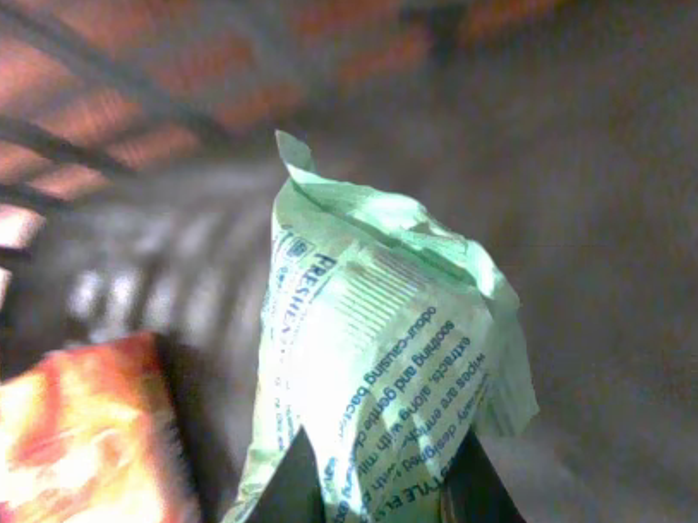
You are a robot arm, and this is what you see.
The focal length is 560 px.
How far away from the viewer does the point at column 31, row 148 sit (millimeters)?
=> 154 mm
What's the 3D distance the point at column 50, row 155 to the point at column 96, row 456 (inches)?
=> 3.5 in
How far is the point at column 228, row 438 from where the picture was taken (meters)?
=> 0.182 m
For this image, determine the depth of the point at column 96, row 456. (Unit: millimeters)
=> 171 mm
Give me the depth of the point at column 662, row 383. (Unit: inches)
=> 5.3 in
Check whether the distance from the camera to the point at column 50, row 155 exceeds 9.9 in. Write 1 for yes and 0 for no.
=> 0
